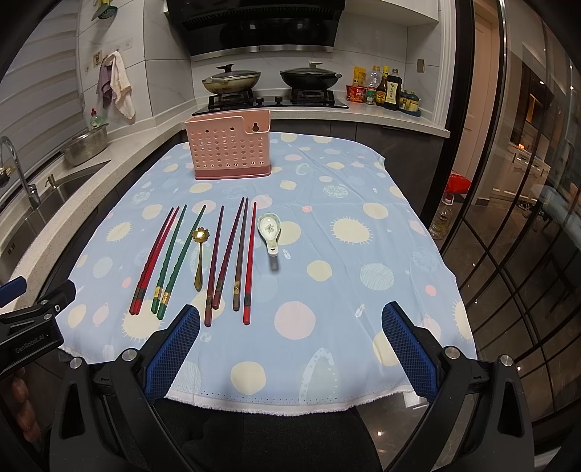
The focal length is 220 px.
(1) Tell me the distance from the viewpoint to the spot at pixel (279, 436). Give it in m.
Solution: Approximately 0.150 m.
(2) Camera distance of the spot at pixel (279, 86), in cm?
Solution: The depth is 119.5 cm.
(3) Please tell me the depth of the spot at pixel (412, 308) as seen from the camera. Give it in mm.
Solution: About 249 mm.
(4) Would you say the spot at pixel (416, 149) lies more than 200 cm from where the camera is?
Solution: nope
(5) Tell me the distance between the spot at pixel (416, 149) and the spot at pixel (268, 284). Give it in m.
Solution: Estimated: 1.075 m.
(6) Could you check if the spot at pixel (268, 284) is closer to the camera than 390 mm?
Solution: yep
